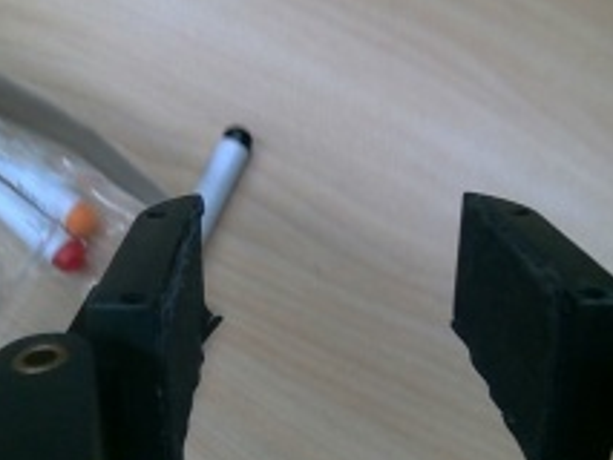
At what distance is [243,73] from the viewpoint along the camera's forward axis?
0.997 ft

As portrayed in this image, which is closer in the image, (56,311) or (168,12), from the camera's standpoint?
(56,311)

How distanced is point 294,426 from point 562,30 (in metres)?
0.234

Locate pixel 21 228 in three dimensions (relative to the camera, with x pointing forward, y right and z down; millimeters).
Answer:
(280, -130, -1)

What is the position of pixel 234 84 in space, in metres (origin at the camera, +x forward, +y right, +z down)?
(0.302, -0.036, -0.071)

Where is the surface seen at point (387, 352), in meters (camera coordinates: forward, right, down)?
(0.276, 0.034, 0.053)

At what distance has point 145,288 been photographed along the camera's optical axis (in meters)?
0.075

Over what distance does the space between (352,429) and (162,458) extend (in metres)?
0.204

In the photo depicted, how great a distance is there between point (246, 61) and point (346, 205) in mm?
88

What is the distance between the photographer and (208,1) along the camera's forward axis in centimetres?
31.3

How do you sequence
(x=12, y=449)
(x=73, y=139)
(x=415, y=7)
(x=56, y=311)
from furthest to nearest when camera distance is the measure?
(x=415, y=7)
(x=73, y=139)
(x=56, y=311)
(x=12, y=449)

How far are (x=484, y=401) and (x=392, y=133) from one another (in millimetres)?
127

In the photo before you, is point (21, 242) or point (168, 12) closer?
point (21, 242)

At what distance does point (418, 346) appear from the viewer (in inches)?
10.92

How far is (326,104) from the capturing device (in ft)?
0.991

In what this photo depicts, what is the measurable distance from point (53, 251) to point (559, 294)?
24.9 cm

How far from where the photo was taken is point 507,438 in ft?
0.888

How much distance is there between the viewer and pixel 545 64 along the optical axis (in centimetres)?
31.3

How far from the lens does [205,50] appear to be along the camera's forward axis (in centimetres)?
30.6

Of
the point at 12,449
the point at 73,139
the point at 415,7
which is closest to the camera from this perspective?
the point at 12,449

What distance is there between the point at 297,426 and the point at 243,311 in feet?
0.175

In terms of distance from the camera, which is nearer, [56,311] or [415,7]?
[56,311]

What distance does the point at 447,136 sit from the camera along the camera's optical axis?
0.301m
